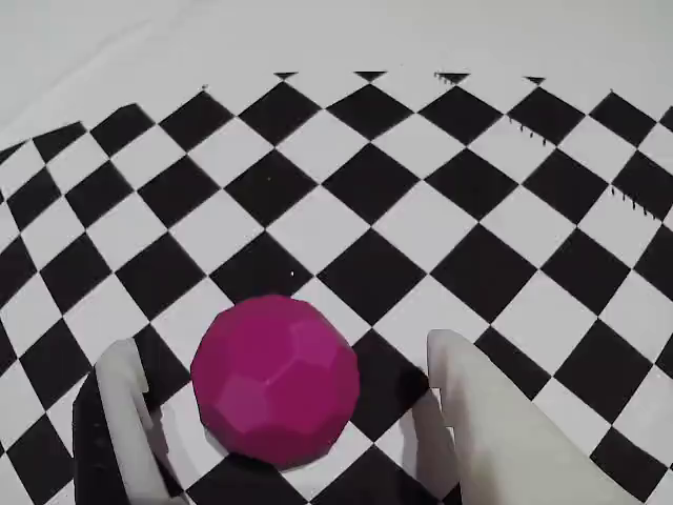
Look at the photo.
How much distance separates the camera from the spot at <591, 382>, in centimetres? 12.6
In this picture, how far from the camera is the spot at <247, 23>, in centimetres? 20.0
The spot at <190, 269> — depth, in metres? 0.144
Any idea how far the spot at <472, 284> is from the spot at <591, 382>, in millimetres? 39
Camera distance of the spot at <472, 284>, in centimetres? 14.1
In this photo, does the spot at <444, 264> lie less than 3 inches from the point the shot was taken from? no
